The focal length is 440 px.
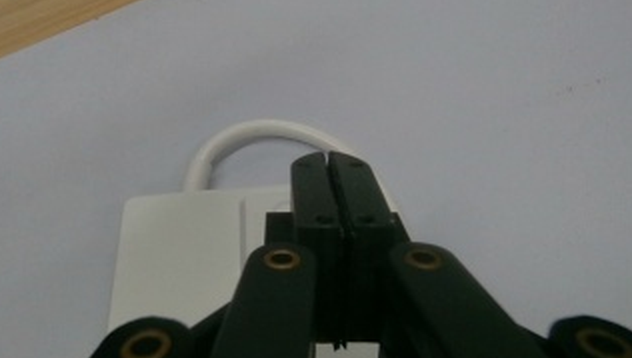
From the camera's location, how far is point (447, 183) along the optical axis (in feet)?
0.602

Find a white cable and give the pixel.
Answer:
(259,137)

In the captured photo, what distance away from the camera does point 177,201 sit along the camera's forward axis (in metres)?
0.151

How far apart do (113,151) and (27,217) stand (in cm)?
4.5

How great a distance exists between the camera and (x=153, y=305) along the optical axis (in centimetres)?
13.4

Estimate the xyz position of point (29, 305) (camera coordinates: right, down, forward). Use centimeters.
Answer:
(-10.9, 4.8, 15.8)

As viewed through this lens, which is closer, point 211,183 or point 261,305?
point 261,305

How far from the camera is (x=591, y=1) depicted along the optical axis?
23.3 cm

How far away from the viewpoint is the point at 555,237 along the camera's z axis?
17.3cm

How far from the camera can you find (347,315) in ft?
0.267

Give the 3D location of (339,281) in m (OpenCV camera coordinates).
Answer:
(0.004, 0.019, 0.082)

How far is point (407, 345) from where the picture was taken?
0.228 feet

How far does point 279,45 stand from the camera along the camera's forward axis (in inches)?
8.68

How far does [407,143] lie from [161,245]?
11.1 cm

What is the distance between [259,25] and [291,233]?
6.68 inches

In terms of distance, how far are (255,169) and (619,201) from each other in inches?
5.74

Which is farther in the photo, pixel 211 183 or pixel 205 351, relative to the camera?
pixel 211 183

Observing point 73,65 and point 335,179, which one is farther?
point 73,65
